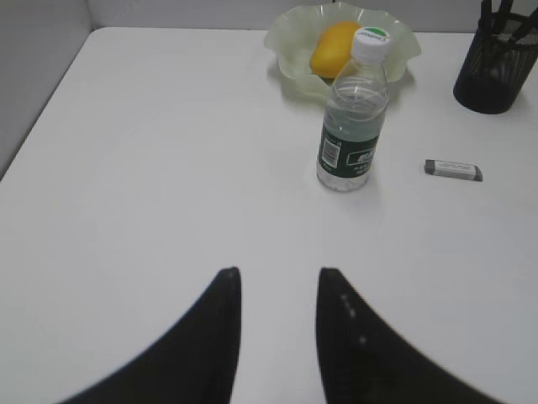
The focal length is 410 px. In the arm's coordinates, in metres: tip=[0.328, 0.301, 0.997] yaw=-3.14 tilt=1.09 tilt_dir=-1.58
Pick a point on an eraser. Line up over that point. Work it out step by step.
Eraser: pixel (435, 167)
Going straight down, the gripper lands: below the picture
Offset right in the picture ~ 0.191 m
Offset up in the picture ~ 0.278 m
Picture right, in the arm's axes = (cos(yaw), sin(yaw)) = (cos(-3.14), sin(-3.14)) = (-1.000, -0.002)
Picture up, in the arm's axes = (-sin(yaw), cos(yaw)) = (0.002, -1.000)
Move = offset right * picture right + offset up * picture up = 0.191 * (-1.000, -0.002) + 0.278 * (0.002, -1.000) = (-0.190, -0.278) m
Target = tip + move = (0.328, 0.301) + (-0.190, -0.278) = (0.138, 0.023) m
Length of the move = sqrt((-0.190)**2 + (-0.278)**2) = 0.337 m
Lined up to begin with (within 0.02 m)? 0.337 >= 0.02, so no
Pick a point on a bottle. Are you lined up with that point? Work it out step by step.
Bottle: pixel (357, 103)
Going straight down, the gripper lands: below the picture
Offset right in the picture ~ 0.079 m
Offset up in the picture ~ 0.254 m
Picture right, in the arm's axes = (cos(yaw), sin(yaw)) = (cos(-3.14), sin(-3.14)) = (-1.000, -0.002)
Picture up, in the arm's axes = (-sin(yaw), cos(yaw)) = (0.002, -1.000)
Move = offset right * picture right + offset up * picture up = 0.079 * (-1.000, -0.002) + 0.254 * (0.002, -1.000) = (-0.078, -0.254) m
Target = tip + move = (0.328, 0.301) + (-0.078, -0.254) = (0.250, 0.047) m
Length of the move = sqrt((-0.078)**2 + (-0.254)**2) = 0.266 m
Lined up (within 0.02 m)? 0.266 >= 0.02, so no
